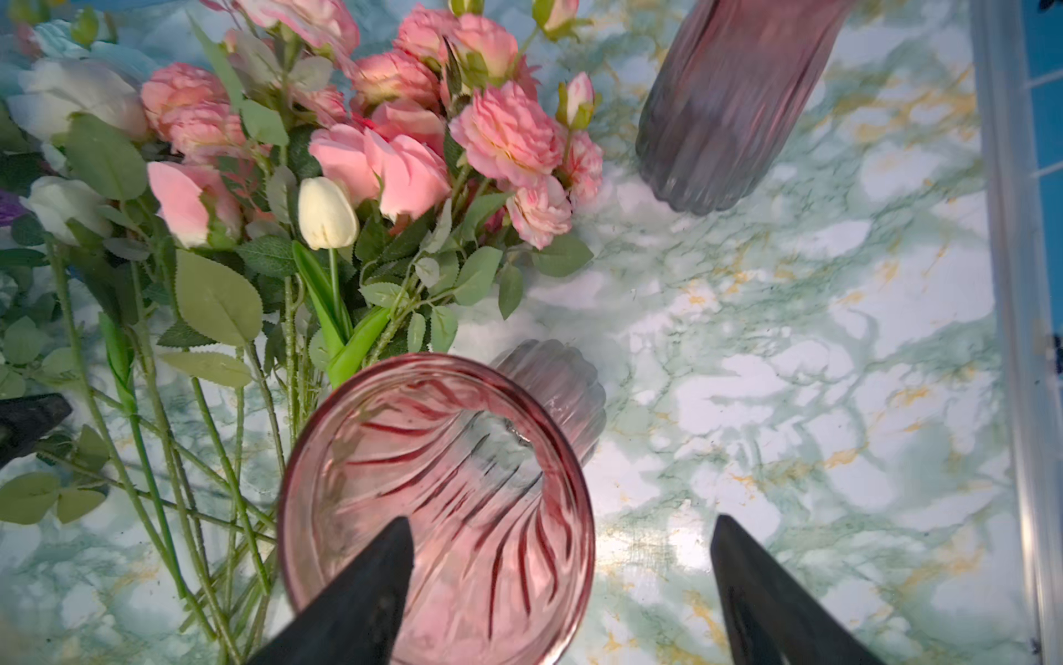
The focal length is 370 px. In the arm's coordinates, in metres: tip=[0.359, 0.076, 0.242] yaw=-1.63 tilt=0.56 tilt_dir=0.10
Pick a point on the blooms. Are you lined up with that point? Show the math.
Blooms: pixel (505, 132)
Going straight down, the gripper lands at: (579, 414)
Gap right in the picture ≈ -0.043 m
Gap up in the picture ≈ 0.172 m
Picture right, in the arm's axes = (cos(yaw), sin(yaw)) = (cos(-1.63), sin(-1.63)) = (-0.059, -0.998)
Picture up, in the arm's axes = (-sin(yaw), cos(yaw)) = (0.998, -0.059)
Move = gap right · picture right + gap up · picture up = -0.043 · (-0.059, -0.998) + 0.172 · (0.998, -0.059) = (0.174, 0.033) m
Goal = tip + move = (0.359, 0.076) + (0.174, 0.033) = (0.533, 0.109) m
Distance to move = √(0.174² + 0.033²) = 0.177 m
Lined up (within 0.02 m)? 0.177 ≥ 0.02, so no
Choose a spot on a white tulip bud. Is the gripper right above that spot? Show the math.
White tulip bud: pixel (326, 212)
Going straight down, the gripper lands at: (579, 414)
Gap right in the picture ≈ -0.164 m
Gap up in the picture ≈ 0.131 m
Picture right, in the arm's axes = (cos(yaw), sin(yaw)) = (cos(-1.63), sin(-1.63)) = (-0.059, -0.998)
Picture up, in the arm's axes = (-sin(yaw), cos(yaw)) = (0.998, -0.059)
Move = gap right · picture right + gap up · picture up = -0.164 · (-0.059, -0.998) + 0.131 · (0.998, -0.059) = (0.140, 0.156) m
Goal = tip + move = (0.359, 0.076) + (0.140, 0.156) = (0.499, 0.232) m
Distance to move = √(0.140² + 0.156²) = 0.210 m
Lined up (within 0.02 m)? 0.210 ≥ 0.02, so no
